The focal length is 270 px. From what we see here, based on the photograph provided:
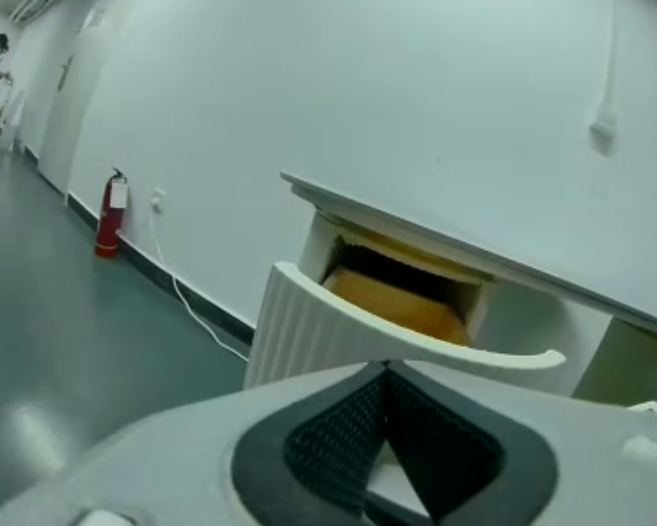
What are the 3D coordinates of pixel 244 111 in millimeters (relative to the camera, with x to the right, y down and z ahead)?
(-367, -604, 1006)

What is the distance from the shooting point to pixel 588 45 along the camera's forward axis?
49.7 cm

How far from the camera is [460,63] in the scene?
701mm

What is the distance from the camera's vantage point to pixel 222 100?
1035 millimetres

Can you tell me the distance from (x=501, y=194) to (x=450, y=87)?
0.414m

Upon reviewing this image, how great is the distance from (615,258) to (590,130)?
462mm

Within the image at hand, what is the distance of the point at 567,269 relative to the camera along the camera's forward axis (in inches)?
25.85

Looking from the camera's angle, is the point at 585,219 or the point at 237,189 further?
the point at 237,189

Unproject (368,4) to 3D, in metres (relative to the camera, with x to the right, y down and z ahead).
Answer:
(0.101, -1.020, 0.783)

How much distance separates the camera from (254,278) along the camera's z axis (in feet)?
3.478

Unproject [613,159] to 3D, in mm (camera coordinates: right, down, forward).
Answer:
(957, -345, 548)

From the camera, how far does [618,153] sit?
0.536 metres

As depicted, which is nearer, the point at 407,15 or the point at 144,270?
the point at 407,15

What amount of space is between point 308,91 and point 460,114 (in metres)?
0.572

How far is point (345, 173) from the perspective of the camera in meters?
0.907

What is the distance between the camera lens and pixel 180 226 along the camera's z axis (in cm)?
119.2

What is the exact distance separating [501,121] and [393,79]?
411 millimetres

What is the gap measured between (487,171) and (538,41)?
0.566m

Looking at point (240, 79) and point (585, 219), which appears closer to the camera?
point (585, 219)

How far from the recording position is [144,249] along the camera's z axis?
51.69 inches

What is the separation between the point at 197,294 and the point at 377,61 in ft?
3.920
